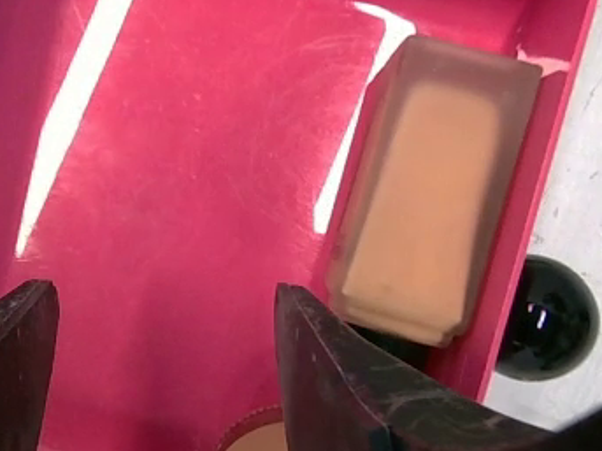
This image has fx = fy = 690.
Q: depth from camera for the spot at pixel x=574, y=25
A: About 158 mm.
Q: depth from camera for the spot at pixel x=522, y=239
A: About 154 mm.
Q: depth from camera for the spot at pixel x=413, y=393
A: About 90 mm.
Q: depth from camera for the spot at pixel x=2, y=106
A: About 187 mm.
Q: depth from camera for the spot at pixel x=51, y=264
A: About 189 mm.
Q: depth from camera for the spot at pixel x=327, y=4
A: About 191 mm.
